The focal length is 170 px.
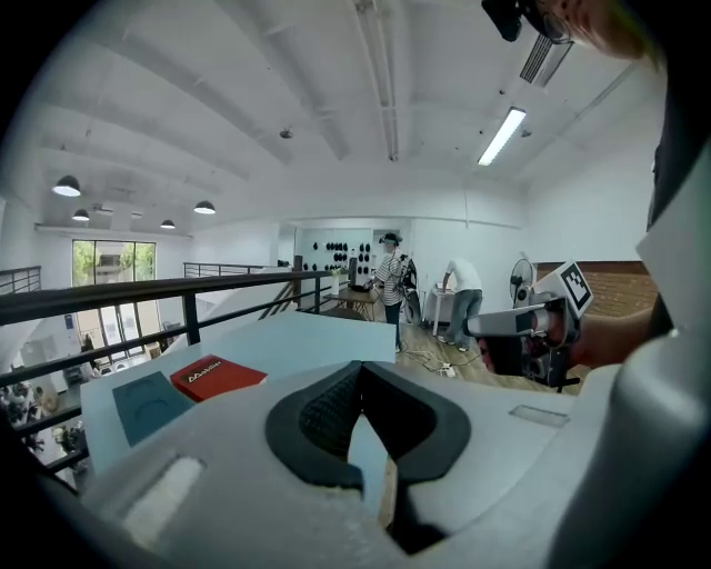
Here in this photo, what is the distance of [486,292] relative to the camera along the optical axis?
2.90 m

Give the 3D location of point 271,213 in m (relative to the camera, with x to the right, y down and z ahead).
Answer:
(-2.298, -1.781, 4.004)

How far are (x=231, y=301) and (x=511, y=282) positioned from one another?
187.87 inches

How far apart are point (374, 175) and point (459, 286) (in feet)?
9.43

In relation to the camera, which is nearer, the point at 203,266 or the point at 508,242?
the point at 508,242

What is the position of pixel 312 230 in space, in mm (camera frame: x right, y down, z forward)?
(-1521, -1689, 5406)

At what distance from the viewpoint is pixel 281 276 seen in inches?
49.81

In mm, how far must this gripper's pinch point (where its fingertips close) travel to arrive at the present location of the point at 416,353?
2342

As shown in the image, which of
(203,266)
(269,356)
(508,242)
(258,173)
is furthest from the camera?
(203,266)

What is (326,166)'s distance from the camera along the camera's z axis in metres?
3.58

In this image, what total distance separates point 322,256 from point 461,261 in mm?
4162

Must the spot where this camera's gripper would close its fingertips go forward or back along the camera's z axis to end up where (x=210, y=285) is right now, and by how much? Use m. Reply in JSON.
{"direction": "forward", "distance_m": 0.583}

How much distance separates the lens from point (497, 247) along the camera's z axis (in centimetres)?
278.8

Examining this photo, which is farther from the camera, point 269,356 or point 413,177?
point 413,177

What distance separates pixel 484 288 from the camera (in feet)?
9.54

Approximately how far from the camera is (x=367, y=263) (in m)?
5.34

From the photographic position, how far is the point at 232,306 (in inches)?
84.41

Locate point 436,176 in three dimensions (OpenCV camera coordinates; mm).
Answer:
(1637, -2197, 2996)

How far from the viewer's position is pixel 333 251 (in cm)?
530.3

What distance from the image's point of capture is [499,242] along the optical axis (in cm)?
276.7

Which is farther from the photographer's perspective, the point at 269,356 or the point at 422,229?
the point at 422,229

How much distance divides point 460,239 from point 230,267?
20.862ft

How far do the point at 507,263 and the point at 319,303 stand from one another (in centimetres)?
364.2

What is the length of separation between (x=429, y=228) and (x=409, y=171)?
1321 millimetres

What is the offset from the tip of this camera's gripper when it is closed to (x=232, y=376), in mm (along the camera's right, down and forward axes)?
(-369, 223, 268)

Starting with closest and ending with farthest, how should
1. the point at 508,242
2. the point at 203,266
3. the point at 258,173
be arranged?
the point at 508,242, the point at 258,173, the point at 203,266

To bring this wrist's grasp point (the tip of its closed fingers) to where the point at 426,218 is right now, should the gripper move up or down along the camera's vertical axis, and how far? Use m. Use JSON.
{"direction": "up", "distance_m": 1.306}
